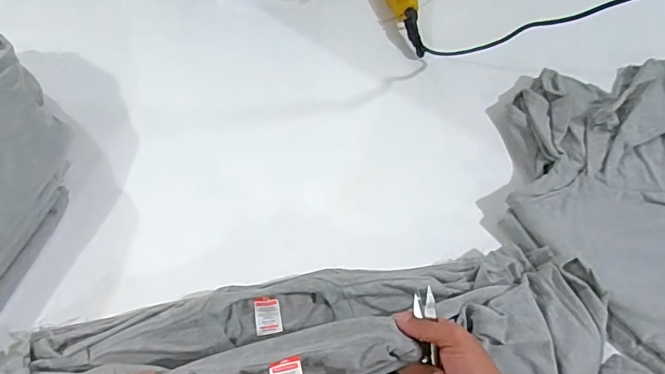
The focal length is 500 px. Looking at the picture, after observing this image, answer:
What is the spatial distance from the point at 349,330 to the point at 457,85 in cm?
54.7

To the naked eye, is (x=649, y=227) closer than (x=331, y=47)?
Yes

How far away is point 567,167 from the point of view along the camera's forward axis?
2.465ft

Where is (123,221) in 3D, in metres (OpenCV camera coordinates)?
(-0.289, 0.048, 0.678)

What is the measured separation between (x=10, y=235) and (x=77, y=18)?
0.490 m

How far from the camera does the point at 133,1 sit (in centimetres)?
92.3

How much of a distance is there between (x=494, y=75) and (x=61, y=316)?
0.792 meters

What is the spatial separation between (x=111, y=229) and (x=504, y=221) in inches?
21.42

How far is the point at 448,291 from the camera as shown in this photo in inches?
24.53

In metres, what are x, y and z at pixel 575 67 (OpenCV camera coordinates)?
(0.456, -0.226, 0.977)

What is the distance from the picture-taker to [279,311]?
1.979 ft

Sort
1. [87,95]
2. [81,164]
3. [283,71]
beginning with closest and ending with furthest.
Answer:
[81,164], [87,95], [283,71]

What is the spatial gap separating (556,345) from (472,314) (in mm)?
106

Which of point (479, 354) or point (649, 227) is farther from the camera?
point (649, 227)

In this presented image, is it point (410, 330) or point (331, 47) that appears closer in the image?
point (410, 330)

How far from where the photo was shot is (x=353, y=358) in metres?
0.502

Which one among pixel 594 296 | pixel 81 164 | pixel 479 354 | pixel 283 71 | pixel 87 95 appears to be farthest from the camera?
pixel 283 71

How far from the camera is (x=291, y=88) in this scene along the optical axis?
84.3 cm

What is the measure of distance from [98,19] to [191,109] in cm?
29.3

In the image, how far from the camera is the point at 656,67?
0.959 meters

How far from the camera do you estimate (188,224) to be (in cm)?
69.1

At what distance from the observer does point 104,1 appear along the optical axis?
2.987ft

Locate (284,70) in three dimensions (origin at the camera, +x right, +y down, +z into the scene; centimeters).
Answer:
(-8.6, -20.4, 87.1)
